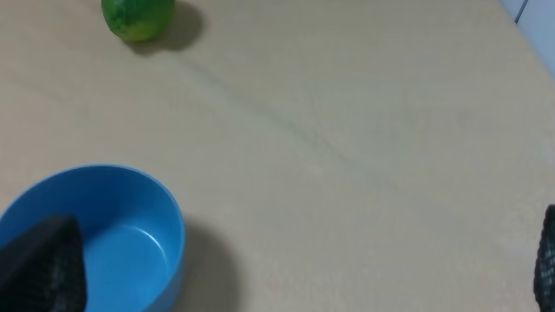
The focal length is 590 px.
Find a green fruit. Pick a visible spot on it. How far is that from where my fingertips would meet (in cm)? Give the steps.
Where the fingertips would meet: at (305, 249), depth: about 12.0 cm
Green fruit: at (138, 0), depth: about 51.2 cm
Forward = object depth - fingertip depth = 51.2 - 12.0 = 39.2 cm
Right of the fingertips: about -13.6 cm
Down from the fingertips: about -11.7 cm
Total distance = sqrt(forward^2 + right^2 + down^2) = sqrt(39.2^2 + (-13.6)^2 + (-11.7)^2) = 43.1 cm
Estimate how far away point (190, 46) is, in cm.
55.5
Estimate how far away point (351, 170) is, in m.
0.473
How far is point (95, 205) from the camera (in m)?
0.403
